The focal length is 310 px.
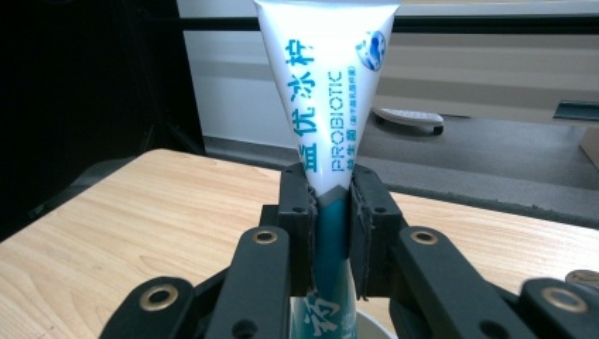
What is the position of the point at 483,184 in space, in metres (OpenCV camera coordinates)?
(0.849, 0.070, 1.402)

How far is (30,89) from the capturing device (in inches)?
42.84

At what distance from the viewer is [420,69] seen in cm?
122.1

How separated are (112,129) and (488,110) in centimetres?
161.3

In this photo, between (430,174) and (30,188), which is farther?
(430,174)

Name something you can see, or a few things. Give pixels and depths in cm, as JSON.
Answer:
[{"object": "white tube", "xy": [325, 85], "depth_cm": 8.3}]

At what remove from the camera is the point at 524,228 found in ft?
1.01

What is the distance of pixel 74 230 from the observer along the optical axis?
0.34 m

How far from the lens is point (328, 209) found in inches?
3.52

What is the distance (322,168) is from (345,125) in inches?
0.55

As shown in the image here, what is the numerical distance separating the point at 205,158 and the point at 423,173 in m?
1.29

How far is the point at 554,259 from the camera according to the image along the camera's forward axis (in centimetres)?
27.4

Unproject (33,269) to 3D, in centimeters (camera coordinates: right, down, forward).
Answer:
(-25.7, 9.7, 29.5)

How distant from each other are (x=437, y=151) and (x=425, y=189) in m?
0.38

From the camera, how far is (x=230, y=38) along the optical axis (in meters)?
1.42

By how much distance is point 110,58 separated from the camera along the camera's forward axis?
1.29 meters

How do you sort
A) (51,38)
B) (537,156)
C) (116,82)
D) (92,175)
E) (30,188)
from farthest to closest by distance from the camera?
(537,156) > (92,175) > (116,82) > (30,188) > (51,38)

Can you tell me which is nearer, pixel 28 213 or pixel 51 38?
pixel 51 38
